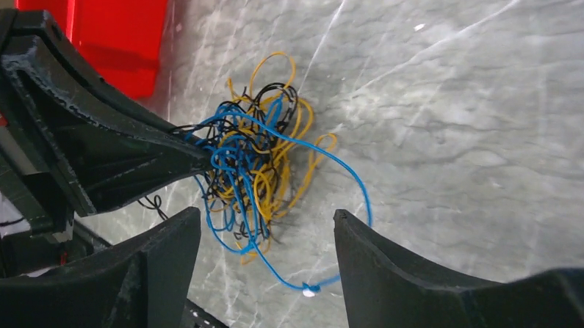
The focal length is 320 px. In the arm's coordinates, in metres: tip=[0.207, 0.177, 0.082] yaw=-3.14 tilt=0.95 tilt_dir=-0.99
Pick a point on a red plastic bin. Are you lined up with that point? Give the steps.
Red plastic bin: at (111, 28)
Going straight down, the gripper lands at: (338, 192)
Error right in the picture ≈ -0.173 m
Error up in the picture ≈ 0.121 m
Picture right, in the arm's axes = (cos(yaw), sin(yaw)) = (cos(-3.14), sin(-3.14)) = (-1.000, -0.002)
Picture up, in the arm's axes = (-sin(yaw), cos(yaw)) = (0.002, -1.000)
Move = error right × picture right + error up × picture up = -0.173 × (-1.000, -0.002) + 0.121 × (0.002, -1.000) = (0.173, -0.121) m
Goal = tip + move = (0.207, 0.177) + (0.173, -0.121) = (0.380, 0.056) m
Distance to move = √(0.173² + (-0.121)²) = 0.211 m
Lined up (within 0.02 m)? 0.211 ≥ 0.02, so no
